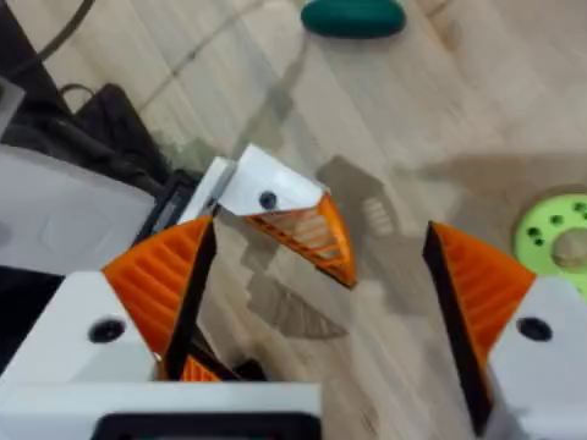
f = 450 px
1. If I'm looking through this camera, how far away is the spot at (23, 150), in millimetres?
208
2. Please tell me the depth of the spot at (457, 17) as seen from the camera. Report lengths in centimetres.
36.1
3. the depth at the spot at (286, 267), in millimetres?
448
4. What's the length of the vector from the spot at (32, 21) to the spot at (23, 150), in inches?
15.8
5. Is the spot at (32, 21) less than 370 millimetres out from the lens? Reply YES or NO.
NO
